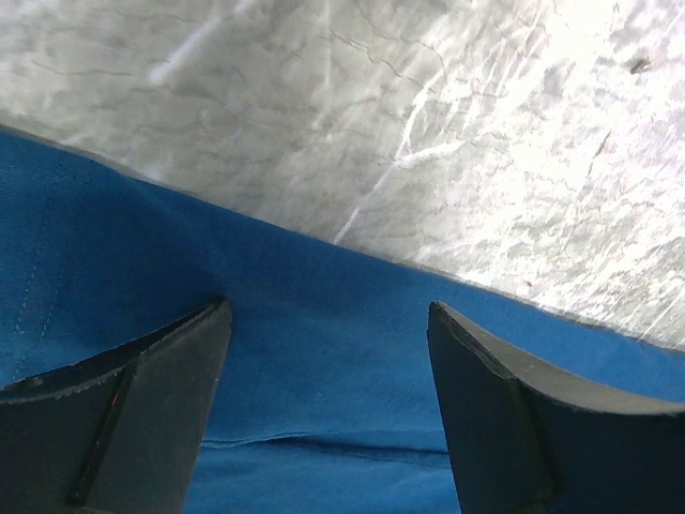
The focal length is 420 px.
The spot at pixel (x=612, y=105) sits 7.4 in from the camera.
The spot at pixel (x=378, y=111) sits 5.6 in from the camera.
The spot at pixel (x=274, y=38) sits 4.6 in from the camera.
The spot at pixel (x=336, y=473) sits 8.9 in from the camera.
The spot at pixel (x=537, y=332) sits 9.8 in from the camera.
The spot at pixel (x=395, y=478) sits 9.9 in from the camera.
